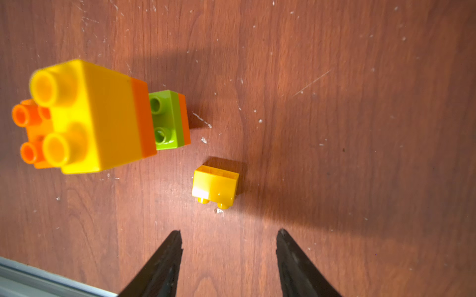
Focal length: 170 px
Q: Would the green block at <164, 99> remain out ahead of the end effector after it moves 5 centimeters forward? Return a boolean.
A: false
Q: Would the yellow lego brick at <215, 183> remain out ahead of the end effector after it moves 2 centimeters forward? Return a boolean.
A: true
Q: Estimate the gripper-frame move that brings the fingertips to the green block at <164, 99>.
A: left 3.7 centimeters, then up 6.8 centimeters, then forward 3.1 centimeters
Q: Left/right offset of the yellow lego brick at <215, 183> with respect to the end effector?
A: left 1.1 centimeters
